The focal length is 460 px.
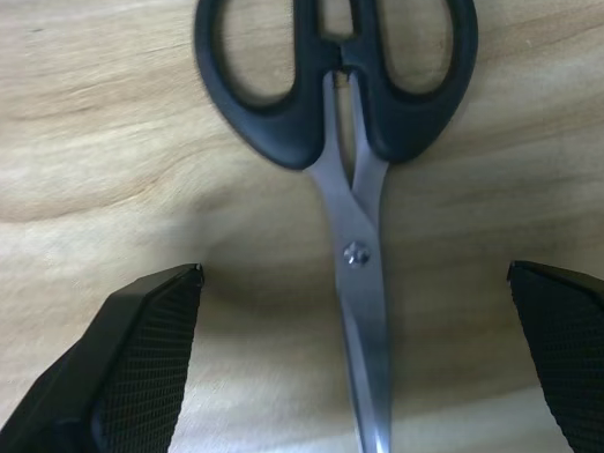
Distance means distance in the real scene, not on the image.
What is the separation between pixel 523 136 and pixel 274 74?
0.061 metres

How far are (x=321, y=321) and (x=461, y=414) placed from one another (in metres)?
0.040

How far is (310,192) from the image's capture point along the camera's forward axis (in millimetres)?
106

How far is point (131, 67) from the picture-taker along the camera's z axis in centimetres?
10.7

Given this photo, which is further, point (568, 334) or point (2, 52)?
point (2, 52)

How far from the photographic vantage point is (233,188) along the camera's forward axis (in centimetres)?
10.6

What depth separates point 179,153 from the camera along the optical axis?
4.21 inches

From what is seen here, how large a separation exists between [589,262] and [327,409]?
72 millimetres

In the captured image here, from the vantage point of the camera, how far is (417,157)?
106mm

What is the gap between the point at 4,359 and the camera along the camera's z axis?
0.352 feet

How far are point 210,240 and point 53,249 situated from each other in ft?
0.121

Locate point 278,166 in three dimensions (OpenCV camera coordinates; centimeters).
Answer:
(-0.5, -1.4, 10.6)

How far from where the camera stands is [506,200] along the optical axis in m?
0.106

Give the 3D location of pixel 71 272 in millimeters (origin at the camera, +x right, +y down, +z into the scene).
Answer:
(-54, 11, 108)

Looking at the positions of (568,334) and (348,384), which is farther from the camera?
(348,384)

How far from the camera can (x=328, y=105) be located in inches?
4.04

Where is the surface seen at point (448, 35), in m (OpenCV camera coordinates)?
(0.034, -0.045, 0.105)

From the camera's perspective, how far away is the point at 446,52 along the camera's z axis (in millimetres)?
105

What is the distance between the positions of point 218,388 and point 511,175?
85 millimetres

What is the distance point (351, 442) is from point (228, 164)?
72 millimetres
